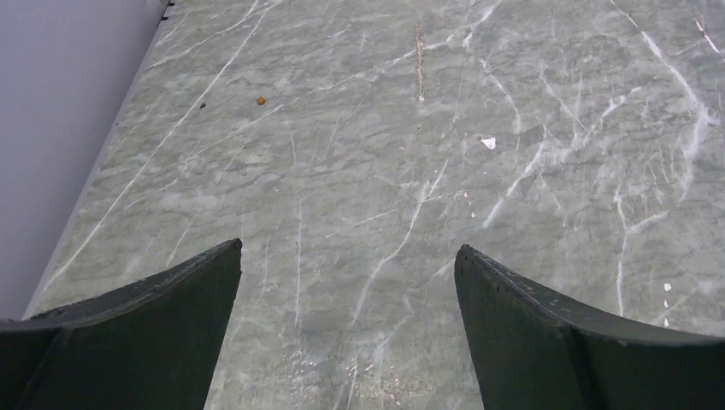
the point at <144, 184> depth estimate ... 11.7 in
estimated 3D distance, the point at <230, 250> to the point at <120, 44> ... 15.8 in
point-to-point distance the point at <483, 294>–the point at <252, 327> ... 6.3 in
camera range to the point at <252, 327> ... 8.9 in
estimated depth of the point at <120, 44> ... 16.1 in
